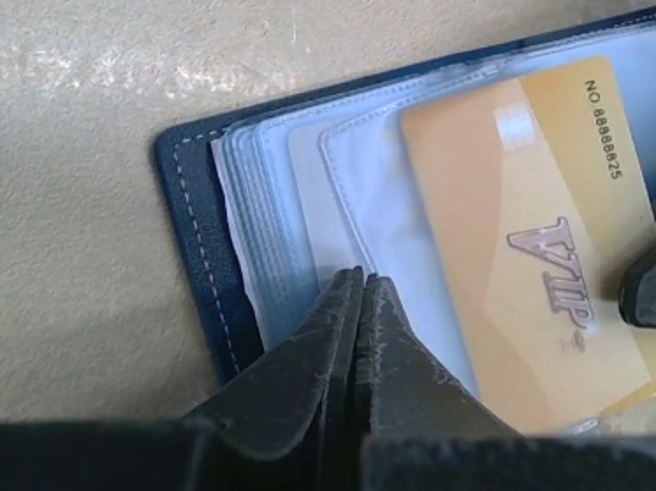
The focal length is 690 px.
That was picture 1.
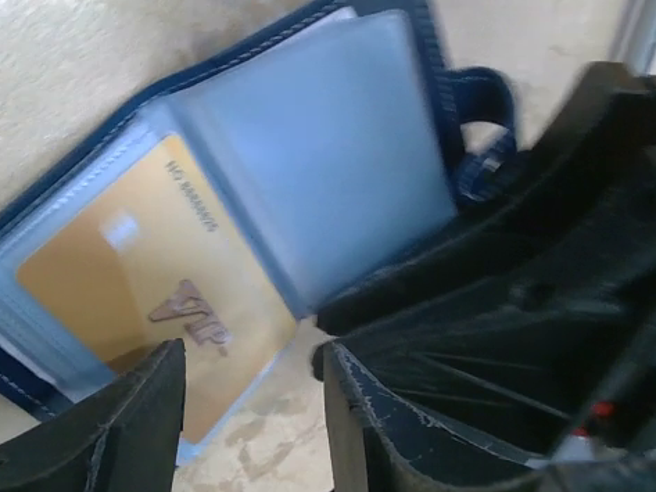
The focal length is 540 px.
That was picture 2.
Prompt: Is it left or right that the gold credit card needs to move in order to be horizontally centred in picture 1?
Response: Left.

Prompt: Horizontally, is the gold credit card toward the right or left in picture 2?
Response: Left.

